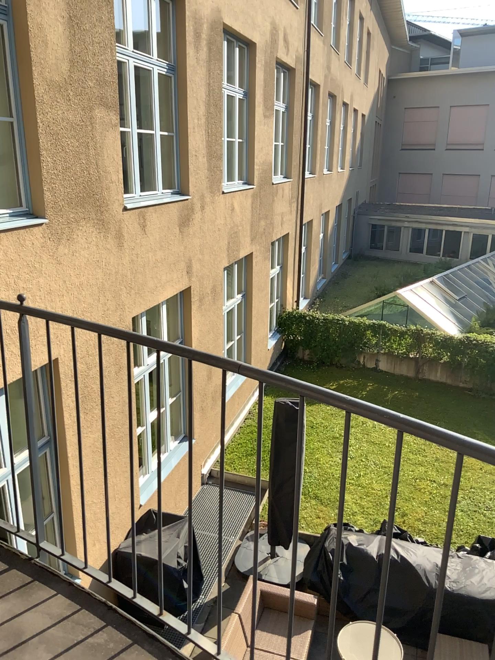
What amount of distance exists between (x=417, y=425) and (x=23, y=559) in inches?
69.6

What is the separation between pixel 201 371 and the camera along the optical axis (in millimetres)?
1511

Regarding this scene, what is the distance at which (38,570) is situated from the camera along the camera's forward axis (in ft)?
6.85

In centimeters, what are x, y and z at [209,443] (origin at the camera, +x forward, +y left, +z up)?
(153, 11, -32)

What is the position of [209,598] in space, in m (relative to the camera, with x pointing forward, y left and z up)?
(1.67, 0.12, -0.82)

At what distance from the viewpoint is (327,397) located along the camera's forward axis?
121 centimetres

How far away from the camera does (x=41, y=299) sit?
194 inches

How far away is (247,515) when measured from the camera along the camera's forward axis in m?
1.50

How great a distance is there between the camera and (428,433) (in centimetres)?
102

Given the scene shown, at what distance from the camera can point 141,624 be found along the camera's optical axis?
185 centimetres

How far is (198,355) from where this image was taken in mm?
1529

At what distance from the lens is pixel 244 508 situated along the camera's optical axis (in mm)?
1503

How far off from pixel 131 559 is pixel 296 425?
3.08 ft

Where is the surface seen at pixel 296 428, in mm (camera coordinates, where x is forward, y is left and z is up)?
(1346, -118, -245)
